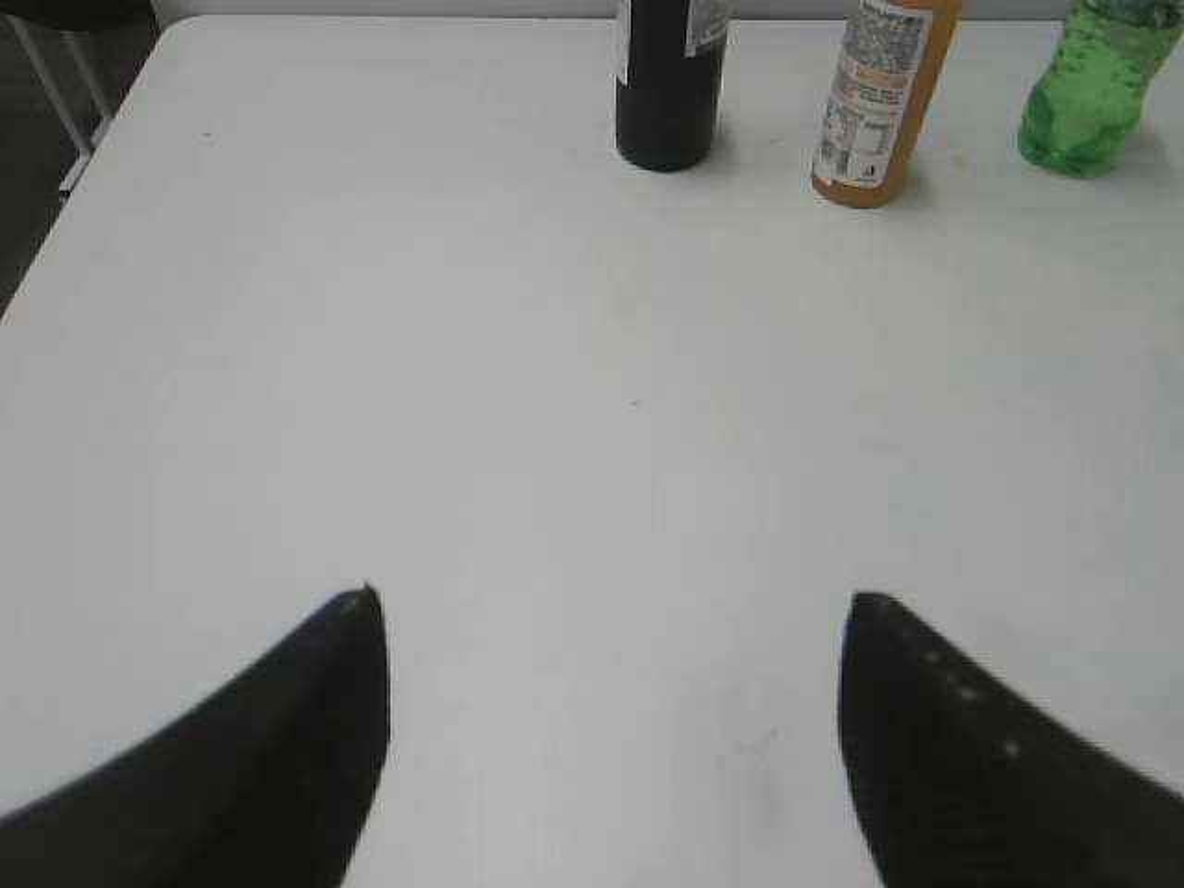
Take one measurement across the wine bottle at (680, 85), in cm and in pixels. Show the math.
Physical size ≈ 5.8 cm
Edges: (616, 84), (718, 86)
Apparent size = √((718 - 616)² + (86 - 84)²) = 102 px
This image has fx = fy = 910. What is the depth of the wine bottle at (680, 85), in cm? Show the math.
Distance from the camera = focal length · physical size / apparent size = 910 · 5.8 / 102 = 51.7 cm
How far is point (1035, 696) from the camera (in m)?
0.346
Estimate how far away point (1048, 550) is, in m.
0.386
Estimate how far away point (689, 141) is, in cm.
53.9
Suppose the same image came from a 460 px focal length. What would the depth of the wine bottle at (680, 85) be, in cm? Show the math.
Distance from the camera = focal length · physical size / apparent size = 460 · 5.8 / 102 = 26.2 cm
